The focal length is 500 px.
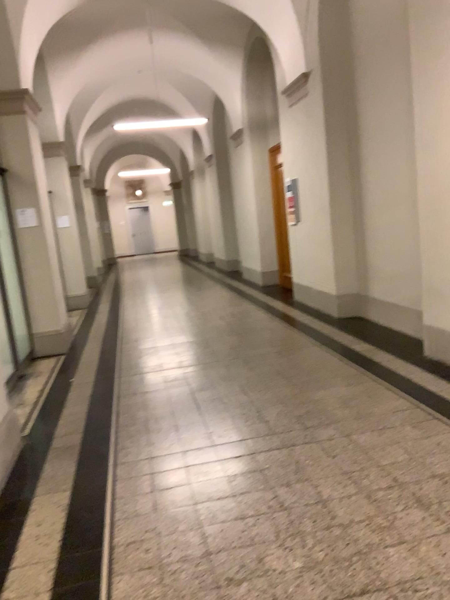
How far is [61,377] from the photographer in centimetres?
483

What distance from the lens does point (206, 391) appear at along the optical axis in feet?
13.5

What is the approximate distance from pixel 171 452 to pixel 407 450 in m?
1.39

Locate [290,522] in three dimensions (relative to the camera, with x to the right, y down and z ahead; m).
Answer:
(0.30, 1.04, 2.27)

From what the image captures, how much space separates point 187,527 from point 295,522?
0.50 meters

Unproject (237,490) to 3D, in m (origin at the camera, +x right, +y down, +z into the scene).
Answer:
(0.07, 1.02, 2.60)

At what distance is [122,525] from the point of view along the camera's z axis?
2.38 meters

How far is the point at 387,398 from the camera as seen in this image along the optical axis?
3.58m

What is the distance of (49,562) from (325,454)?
153cm

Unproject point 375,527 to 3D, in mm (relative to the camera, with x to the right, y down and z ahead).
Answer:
(660, 1022, 2186)

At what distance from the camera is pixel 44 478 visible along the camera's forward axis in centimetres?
292

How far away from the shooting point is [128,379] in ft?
15.0

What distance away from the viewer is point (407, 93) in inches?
177

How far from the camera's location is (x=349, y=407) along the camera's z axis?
11.4 feet

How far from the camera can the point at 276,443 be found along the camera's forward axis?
122 inches

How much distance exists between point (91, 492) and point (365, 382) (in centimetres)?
225

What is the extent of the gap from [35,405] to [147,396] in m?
0.91

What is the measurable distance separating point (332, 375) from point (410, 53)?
2777 mm
